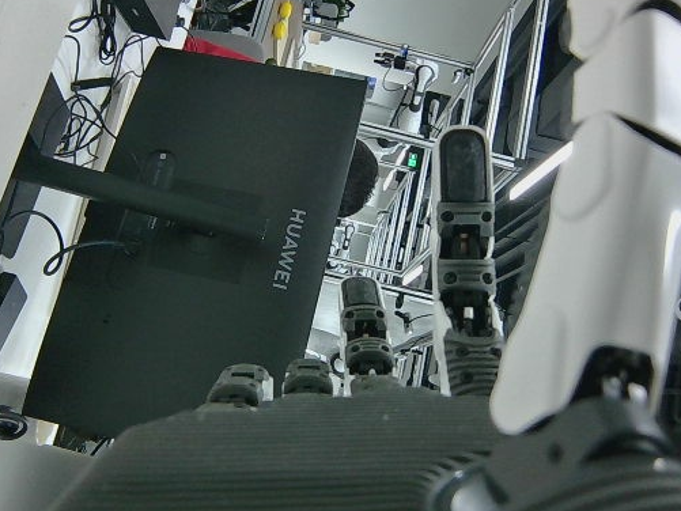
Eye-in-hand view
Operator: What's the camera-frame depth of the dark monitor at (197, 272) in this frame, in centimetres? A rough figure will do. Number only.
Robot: 79
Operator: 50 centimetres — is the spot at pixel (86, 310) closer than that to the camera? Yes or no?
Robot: No.
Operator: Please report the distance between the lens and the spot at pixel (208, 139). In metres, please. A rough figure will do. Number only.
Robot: 0.85
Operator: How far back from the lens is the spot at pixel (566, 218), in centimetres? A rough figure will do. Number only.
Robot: 9
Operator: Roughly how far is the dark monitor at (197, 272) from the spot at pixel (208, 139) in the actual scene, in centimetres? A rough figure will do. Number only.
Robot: 19
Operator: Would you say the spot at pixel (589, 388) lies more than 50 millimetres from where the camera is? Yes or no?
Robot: Yes.
